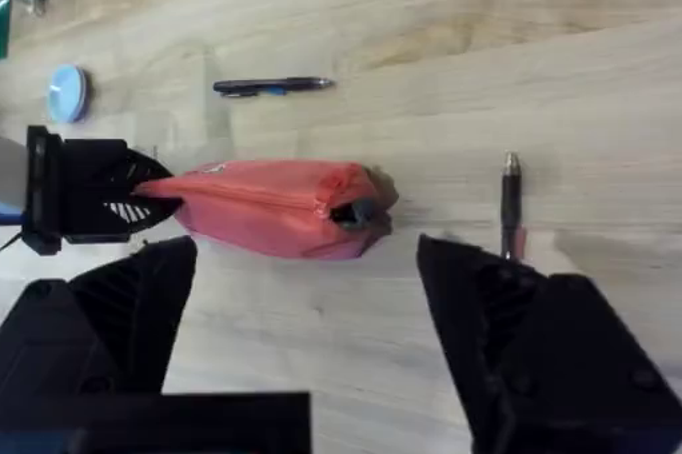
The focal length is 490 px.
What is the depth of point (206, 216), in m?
0.439
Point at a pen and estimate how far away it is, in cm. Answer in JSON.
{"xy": [251, 87], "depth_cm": 49.0}
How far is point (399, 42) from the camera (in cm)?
41.0
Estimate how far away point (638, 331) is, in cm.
30.8
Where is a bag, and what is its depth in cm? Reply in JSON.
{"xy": [284, 207], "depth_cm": 36.7}
